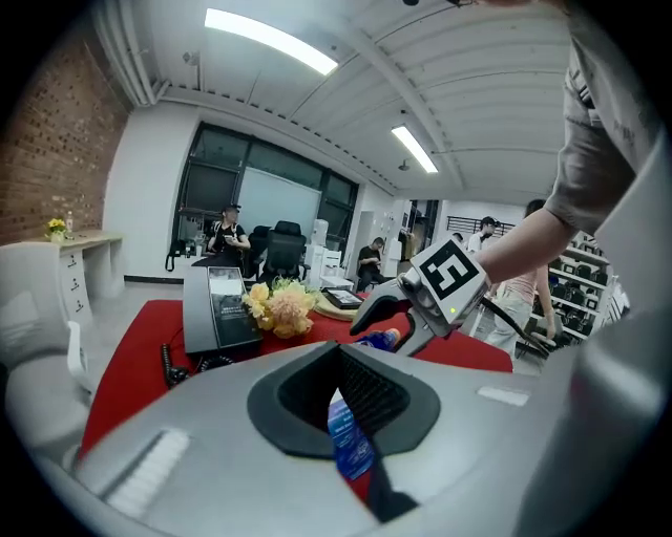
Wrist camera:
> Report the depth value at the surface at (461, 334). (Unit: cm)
42.4 cm
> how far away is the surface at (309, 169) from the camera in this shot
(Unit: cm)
311.3 cm
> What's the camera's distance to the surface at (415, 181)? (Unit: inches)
139.0 in
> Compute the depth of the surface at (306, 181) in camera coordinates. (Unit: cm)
316.2 cm
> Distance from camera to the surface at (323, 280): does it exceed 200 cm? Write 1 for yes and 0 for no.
1
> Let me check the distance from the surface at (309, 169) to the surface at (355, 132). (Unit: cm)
127.8 cm
